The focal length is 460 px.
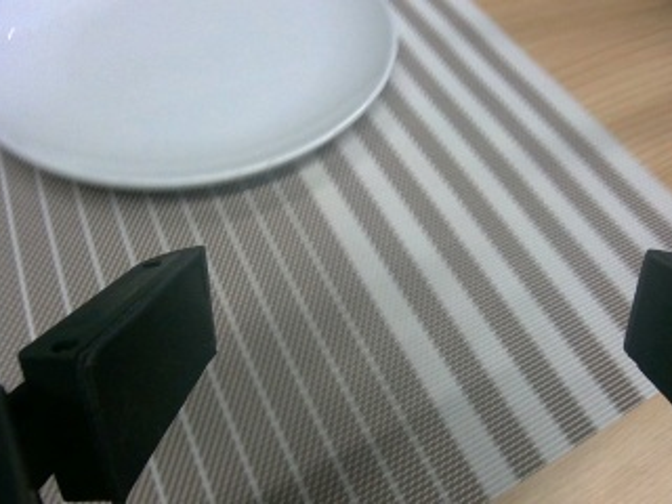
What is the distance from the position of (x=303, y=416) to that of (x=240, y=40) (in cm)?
19.8

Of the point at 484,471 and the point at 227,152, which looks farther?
the point at 227,152

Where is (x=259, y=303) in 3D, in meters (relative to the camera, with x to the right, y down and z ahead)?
(-0.028, 0.019, 0.175)

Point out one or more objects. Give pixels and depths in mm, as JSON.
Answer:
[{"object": "white plate", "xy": [173, 89], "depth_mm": 231}]

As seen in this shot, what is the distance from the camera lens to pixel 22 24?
24.3 centimetres

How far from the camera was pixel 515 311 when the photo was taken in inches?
6.72

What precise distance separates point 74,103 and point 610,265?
251mm

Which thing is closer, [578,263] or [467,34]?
[578,263]

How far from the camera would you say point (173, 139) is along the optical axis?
8.36 inches

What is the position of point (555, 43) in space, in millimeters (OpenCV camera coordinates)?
(129, -123, 257)

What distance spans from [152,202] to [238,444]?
0.11 metres

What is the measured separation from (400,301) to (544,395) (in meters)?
0.06

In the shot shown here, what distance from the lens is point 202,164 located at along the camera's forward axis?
0.638 ft

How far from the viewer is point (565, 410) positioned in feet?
0.50

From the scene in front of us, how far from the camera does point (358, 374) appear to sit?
0.526 feet

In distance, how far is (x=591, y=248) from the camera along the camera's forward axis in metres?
0.18

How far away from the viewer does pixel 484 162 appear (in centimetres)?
21.0

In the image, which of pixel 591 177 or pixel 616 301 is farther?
pixel 591 177
